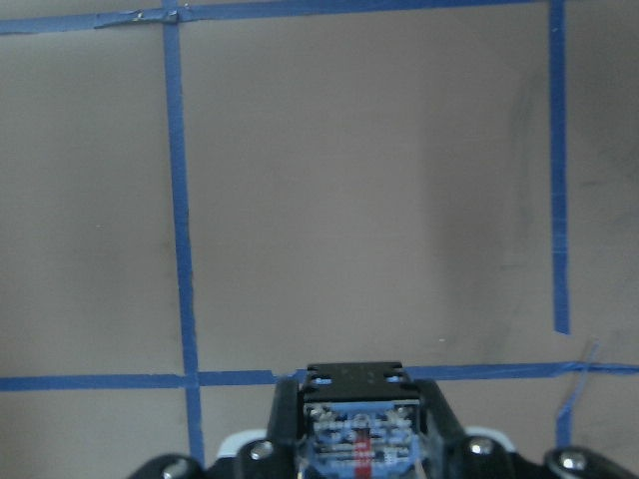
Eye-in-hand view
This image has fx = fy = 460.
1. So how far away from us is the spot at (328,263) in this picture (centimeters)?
That's 30 centimeters.
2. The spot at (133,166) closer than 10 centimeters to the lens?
nope
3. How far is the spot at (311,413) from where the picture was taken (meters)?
0.13 meters from the camera.
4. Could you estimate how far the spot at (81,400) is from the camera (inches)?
The camera is 12 inches from the spot at (81,400).
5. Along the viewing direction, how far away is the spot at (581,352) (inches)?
I'd say 12 inches.
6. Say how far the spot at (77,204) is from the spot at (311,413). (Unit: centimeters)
Looks like 25 centimeters.
